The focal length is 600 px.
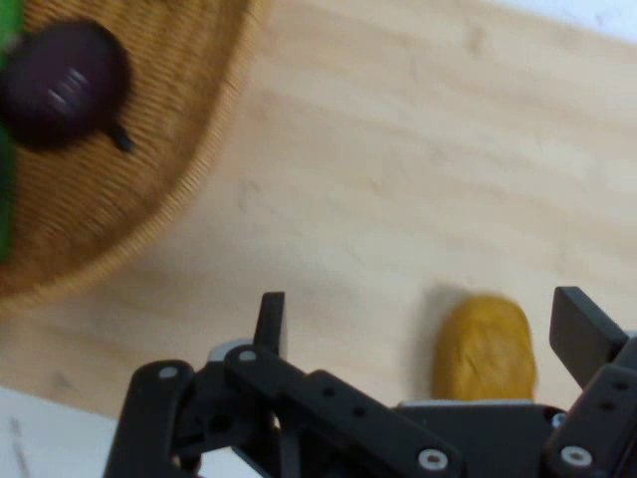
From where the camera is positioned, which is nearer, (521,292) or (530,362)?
(530,362)

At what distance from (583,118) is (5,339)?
408 mm

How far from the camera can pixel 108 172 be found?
39.3 centimetres

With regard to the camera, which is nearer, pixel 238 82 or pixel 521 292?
pixel 238 82

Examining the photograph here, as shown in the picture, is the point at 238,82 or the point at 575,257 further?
the point at 575,257

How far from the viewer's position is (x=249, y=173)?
1.323ft

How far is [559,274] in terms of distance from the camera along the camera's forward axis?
1.305 feet

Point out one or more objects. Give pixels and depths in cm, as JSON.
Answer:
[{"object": "basket", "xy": [148, 189], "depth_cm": 39.2}, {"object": "potato", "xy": [485, 350], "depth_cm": 35.1}, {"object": "eggplant", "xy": [64, 86], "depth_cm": 33.4}]

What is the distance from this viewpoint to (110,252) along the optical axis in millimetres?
324

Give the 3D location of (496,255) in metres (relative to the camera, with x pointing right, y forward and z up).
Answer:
(0.117, 0.398, -0.011)

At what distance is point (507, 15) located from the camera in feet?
1.454

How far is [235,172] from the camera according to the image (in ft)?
1.323

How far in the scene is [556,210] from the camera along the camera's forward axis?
0.409 meters

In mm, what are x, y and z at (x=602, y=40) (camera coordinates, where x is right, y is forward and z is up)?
(207, 444, 145)

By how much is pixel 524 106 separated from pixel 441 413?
35.7 centimetres

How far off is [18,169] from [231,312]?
16.5 centimetres

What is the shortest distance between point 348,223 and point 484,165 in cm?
10.3

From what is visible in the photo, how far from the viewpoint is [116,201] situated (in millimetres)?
389
